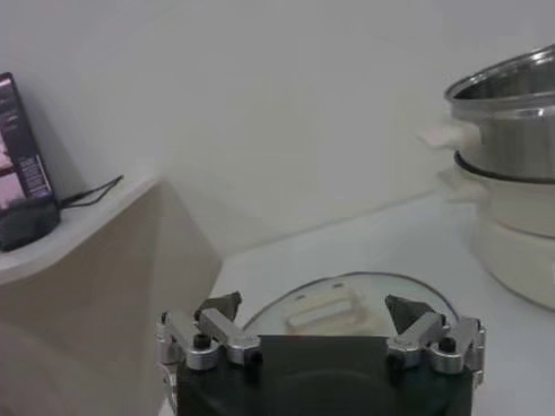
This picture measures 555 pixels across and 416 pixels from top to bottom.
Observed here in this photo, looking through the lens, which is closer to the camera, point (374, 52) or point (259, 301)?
point (259, 301)

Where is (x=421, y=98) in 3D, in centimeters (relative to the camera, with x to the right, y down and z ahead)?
(24.9, -18.9, 62.9)

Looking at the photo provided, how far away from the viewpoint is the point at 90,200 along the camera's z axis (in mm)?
657

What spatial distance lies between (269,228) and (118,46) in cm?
42.5

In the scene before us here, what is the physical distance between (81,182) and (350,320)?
0.62 metres

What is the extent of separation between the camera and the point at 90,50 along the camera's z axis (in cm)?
67.3

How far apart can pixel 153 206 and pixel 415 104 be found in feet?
1.76

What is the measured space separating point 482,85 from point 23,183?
0.77m

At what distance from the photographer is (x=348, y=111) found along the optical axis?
65.1 cm

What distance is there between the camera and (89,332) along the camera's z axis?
89.0 centimetres

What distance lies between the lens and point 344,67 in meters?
0.63

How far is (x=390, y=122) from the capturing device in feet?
2.13

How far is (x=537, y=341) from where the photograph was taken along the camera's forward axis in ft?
1.07

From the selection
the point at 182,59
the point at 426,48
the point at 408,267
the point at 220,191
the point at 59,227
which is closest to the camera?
the point at 408,267

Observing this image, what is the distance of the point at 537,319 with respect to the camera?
0.35 m

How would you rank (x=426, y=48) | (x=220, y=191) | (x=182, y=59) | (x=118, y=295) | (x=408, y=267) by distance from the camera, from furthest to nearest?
(x=118, y=295) > (x=220, y=191) > (x=182, y=59) > (x=426, y=48) > (x=408, y=267)

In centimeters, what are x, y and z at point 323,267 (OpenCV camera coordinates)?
(7.4, 9.4, 58.6)

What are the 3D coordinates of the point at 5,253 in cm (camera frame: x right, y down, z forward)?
(-35.3, 5.9, 50.0)

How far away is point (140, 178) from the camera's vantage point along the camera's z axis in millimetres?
717

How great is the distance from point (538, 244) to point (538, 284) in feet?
0.14

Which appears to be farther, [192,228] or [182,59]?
[192,228]

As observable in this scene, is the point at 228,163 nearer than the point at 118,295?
Yes

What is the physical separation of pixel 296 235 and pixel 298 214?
4.2 centimetres
